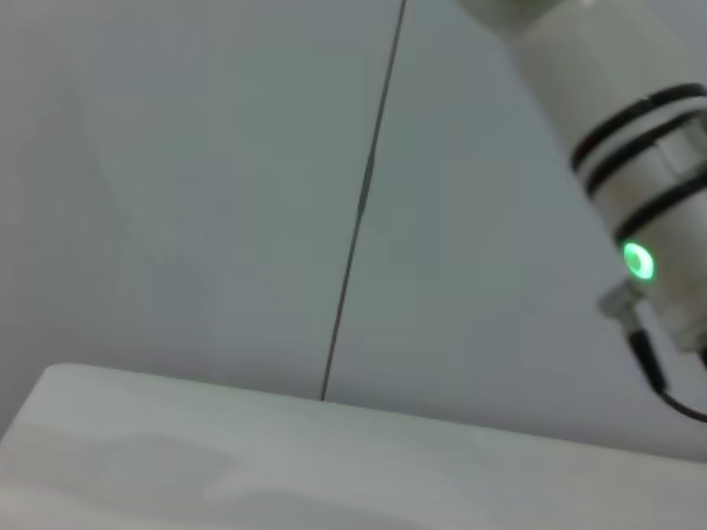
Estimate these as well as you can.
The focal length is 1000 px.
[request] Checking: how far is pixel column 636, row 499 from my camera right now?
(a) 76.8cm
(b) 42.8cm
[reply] a
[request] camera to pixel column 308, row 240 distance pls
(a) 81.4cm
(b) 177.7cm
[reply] a
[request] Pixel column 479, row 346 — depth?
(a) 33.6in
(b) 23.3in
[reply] a
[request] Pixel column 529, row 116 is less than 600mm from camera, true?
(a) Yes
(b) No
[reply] b
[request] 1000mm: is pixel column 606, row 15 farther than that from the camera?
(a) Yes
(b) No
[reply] b
